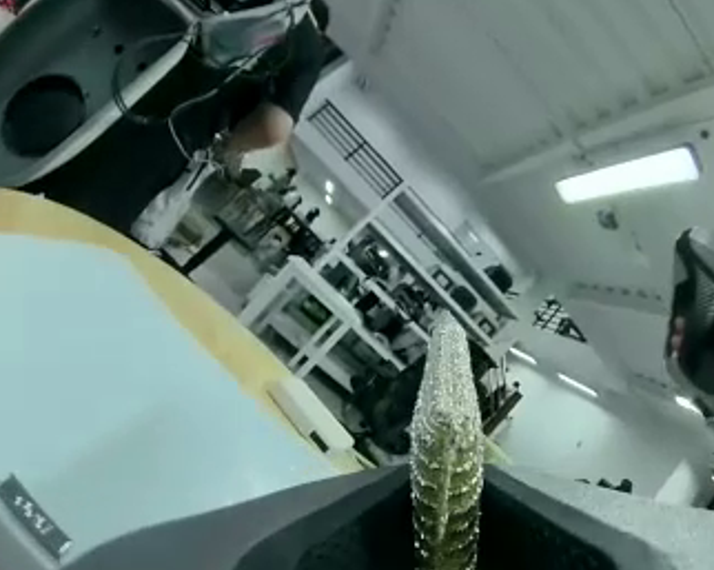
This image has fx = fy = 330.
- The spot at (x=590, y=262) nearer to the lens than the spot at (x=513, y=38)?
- No.
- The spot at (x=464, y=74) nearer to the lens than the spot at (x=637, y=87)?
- No.
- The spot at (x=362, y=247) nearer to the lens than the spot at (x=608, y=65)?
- No.
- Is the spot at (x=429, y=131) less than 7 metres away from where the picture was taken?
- Yes.
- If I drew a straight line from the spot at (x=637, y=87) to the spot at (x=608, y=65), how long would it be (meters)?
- 0.25 metres.
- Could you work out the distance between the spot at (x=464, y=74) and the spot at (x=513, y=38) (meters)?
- 0.82 metres.
